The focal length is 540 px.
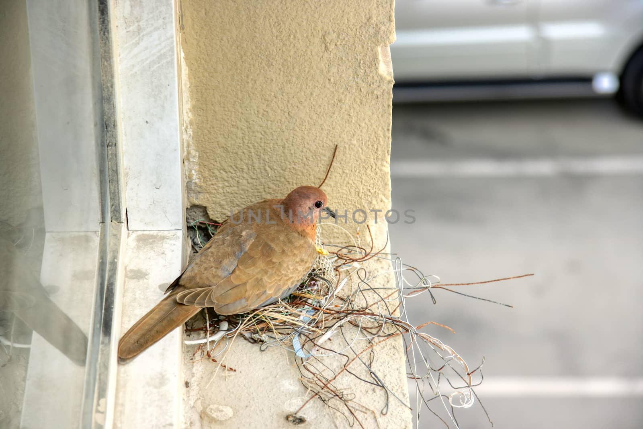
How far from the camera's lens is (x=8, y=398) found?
1518 mm

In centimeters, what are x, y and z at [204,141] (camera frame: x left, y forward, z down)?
(60, 279, -38)

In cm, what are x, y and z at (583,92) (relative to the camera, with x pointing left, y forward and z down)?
(-340, 703, -159)

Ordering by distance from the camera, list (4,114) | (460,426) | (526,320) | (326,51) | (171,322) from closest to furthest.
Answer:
1. (4,114)
2. (171,322)
3. (326,51)
4. (460,426)
5. (526,320)

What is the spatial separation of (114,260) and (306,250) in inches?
33.9

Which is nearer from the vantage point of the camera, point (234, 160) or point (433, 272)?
point (234, 160)

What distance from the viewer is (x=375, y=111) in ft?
9.14

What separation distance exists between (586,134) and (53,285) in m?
7.33

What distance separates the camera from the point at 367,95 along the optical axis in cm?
277

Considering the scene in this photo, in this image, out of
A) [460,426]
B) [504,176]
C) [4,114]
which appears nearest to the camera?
[4,114]

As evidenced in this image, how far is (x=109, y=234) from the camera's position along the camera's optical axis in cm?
239

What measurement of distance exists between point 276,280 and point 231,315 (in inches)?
11.0

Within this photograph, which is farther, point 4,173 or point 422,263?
point 422,263

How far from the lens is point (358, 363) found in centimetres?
246

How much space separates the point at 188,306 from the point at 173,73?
1.05 m

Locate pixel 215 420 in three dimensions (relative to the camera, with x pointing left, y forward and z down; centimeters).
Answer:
(45, 228, 87)

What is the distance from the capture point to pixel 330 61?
273cm

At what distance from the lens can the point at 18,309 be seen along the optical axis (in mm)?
1572

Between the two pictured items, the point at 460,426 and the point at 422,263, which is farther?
the point at 422,263

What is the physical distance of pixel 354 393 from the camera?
2365 mm

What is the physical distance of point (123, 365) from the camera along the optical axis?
213cm

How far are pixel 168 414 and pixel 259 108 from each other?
4.92 feet

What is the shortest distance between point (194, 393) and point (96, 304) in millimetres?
570
